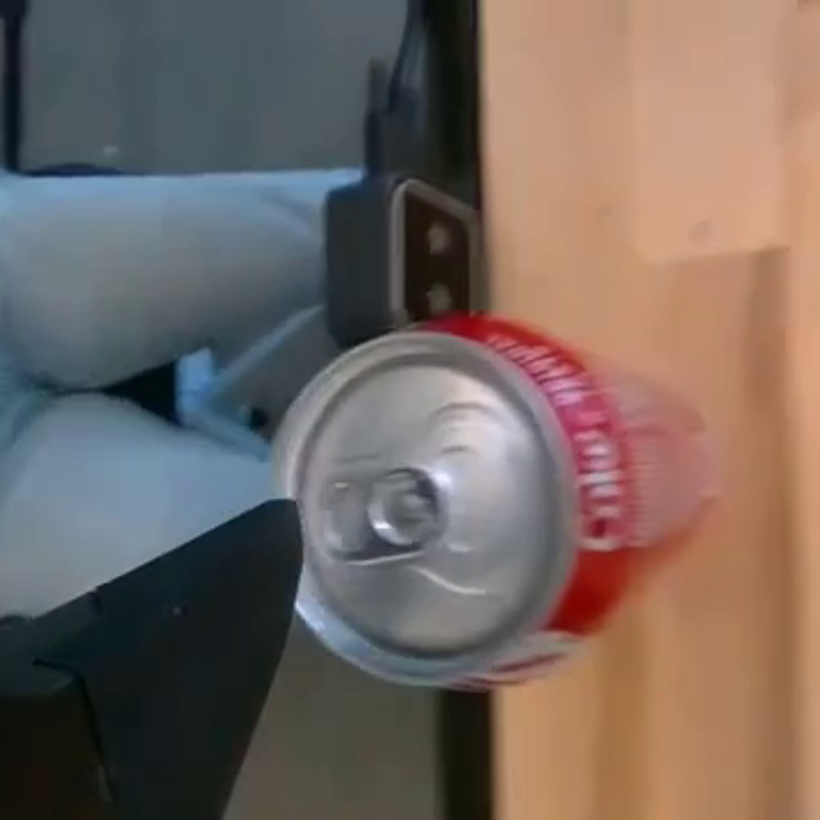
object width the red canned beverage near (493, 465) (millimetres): 62
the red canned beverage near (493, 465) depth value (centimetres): 11.4
